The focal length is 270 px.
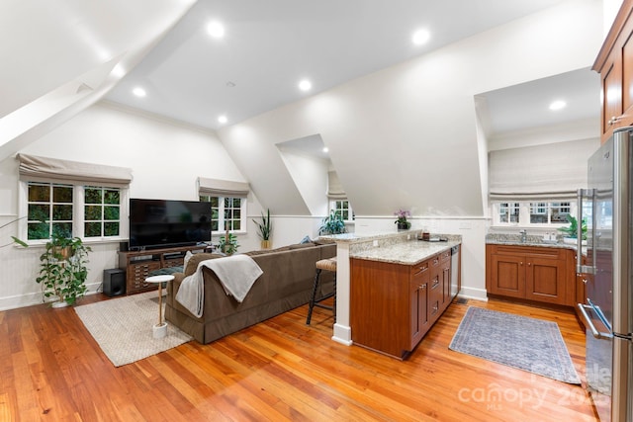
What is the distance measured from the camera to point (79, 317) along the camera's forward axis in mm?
3348

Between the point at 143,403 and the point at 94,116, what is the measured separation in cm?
464

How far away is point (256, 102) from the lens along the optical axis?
450cm

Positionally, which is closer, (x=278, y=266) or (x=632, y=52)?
(x=632, y=52)

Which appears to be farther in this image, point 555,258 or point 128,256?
point 128,256

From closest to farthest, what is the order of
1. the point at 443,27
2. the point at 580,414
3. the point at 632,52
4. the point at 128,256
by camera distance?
the point at 632,52 → the point at 580,414 → the point at 443,27 → the point at 128,256

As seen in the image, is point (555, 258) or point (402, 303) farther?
point (555, 258)

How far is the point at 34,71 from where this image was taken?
1543 mm

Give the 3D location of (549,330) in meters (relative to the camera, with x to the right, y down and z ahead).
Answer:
(2.62, 1.35, 2.99)

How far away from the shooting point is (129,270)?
429 cm

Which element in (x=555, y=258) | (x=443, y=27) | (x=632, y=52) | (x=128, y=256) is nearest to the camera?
(x=632, y=52)

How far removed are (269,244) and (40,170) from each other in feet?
15.0

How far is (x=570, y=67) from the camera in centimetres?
258

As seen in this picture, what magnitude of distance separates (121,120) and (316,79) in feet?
11.9

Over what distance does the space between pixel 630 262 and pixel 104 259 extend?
608 centimetres

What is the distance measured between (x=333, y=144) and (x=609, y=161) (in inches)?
145

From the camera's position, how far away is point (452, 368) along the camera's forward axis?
2275mm

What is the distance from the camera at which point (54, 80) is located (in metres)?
1.75

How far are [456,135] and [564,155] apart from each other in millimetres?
2004

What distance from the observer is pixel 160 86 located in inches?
156

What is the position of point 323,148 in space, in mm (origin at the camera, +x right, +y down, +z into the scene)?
(169, -1418, 6043)

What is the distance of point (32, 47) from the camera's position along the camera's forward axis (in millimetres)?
1381

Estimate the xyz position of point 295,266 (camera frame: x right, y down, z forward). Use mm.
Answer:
(-288, 749, 3592)
